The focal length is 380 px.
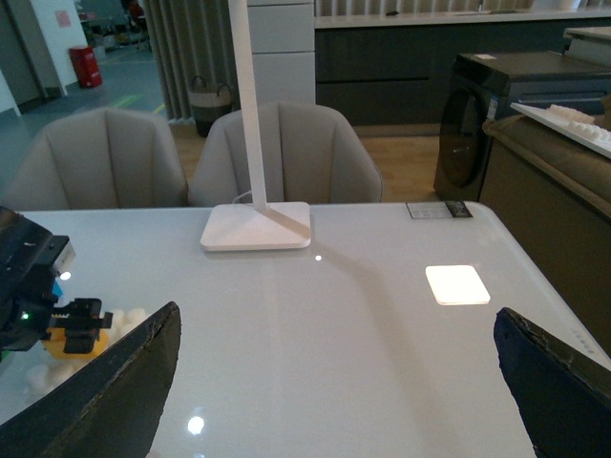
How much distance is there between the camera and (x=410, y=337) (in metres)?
0.564

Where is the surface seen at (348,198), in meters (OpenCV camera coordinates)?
(0.119, -0.095, 1.050)

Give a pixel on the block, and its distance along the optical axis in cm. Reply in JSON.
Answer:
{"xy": [59, 348], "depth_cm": 44.5}

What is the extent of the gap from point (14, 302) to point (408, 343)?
476 mm

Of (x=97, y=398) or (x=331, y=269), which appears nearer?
(x=97, y=398)

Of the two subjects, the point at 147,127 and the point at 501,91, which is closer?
the point at 147,127

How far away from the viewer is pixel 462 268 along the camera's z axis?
2.282 feet

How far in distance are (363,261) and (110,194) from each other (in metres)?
0.777

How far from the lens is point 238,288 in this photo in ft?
2.175

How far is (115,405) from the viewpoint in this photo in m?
0.071

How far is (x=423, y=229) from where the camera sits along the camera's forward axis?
810 mm

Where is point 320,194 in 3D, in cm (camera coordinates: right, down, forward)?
(4.2, -11.3, 110.0)

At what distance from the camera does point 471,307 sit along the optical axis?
0.613m

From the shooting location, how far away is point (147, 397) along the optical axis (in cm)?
8.2

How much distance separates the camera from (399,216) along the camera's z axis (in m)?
0.858

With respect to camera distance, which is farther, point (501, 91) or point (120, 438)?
point (501, 91)

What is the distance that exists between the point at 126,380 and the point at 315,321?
0.535 meters

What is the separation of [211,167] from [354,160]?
379 mm
